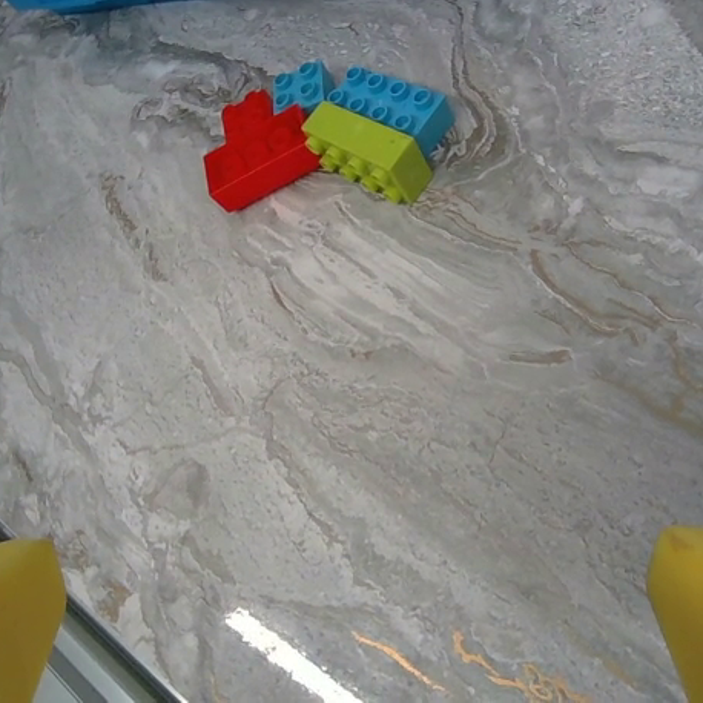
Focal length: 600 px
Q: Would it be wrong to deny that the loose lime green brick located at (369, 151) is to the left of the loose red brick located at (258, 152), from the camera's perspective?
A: No.
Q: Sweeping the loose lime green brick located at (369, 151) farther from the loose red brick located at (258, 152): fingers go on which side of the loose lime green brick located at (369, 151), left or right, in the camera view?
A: Left.
